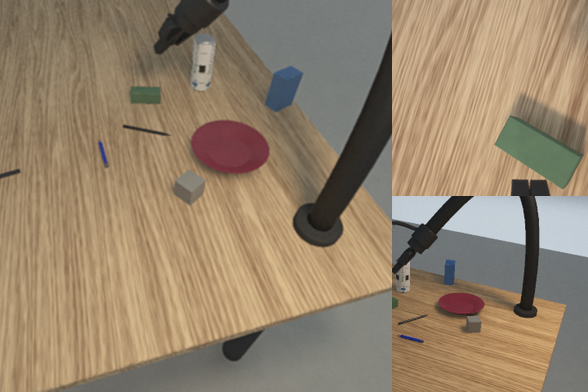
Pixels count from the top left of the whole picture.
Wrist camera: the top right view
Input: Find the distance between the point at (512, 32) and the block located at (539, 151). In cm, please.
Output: 14.0 cm.
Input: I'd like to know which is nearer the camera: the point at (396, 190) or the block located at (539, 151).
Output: The block located at (539, 151).
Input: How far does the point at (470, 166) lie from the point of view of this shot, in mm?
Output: 294 mm.
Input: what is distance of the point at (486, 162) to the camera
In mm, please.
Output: 287 mm.
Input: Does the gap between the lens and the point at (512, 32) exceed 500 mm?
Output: No.
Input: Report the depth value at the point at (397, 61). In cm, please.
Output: 36.3 cm.
